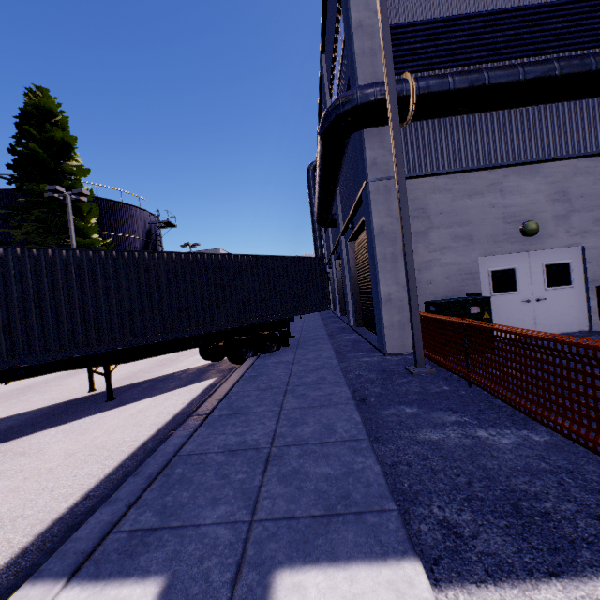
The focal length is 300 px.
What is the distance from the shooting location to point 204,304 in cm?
908

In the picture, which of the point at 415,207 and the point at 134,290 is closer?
the point at 134,290

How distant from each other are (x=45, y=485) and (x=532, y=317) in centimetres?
1149

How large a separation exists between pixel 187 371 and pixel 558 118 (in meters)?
13.6

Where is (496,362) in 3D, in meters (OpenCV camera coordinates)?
(3.03, 0.96, 4.62)

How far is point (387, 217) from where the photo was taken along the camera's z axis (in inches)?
339

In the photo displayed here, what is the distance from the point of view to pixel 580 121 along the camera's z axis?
8.57 meters

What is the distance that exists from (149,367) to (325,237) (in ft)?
77.2

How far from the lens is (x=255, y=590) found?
1.95 meters

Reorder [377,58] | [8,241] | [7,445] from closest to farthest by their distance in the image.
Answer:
[7,445]
[377,58]
[8,241]

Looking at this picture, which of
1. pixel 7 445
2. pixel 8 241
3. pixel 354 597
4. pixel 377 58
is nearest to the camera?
pixel 354 597

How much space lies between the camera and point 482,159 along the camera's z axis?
870 cm

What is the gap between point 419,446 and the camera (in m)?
3.72

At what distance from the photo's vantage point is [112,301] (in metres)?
7.30

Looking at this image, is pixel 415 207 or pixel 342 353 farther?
pixel 342 353

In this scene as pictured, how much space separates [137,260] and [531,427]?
28.2 ft

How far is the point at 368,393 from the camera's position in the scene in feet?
19.1

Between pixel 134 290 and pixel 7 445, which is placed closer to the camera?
pixel 7 445

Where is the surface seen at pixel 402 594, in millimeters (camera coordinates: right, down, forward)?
(624, 1791, 1822)

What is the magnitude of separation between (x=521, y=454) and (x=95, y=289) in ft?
27.5

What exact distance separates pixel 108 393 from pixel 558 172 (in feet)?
44.1

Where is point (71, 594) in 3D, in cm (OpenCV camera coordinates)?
(-157, 203, 206)

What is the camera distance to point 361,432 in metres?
3.94
